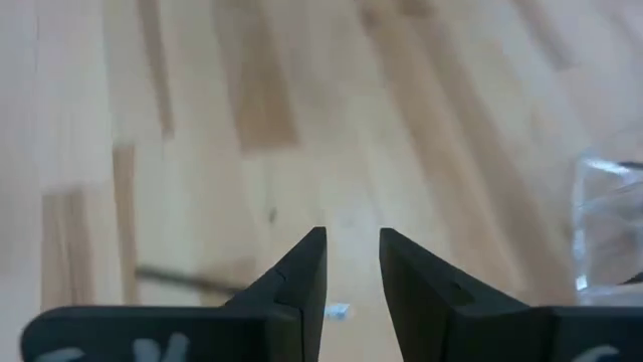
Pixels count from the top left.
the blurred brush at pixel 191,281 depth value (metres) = 0.197
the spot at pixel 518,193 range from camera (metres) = 0.252
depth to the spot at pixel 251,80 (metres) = 0.264
